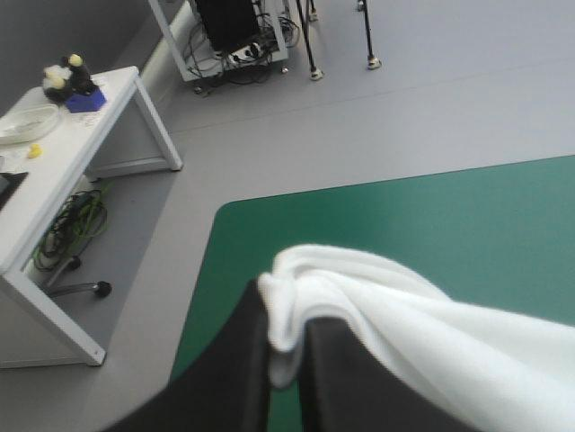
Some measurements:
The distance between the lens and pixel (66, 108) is 1.67 meters.
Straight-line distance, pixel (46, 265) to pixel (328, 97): 1.90 meters.
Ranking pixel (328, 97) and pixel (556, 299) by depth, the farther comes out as pixel (328, 97).
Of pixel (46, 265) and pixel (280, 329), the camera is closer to pixel (280, 329).
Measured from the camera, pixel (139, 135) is 2.57 meters away.
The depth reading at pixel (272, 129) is 2.78 meters.
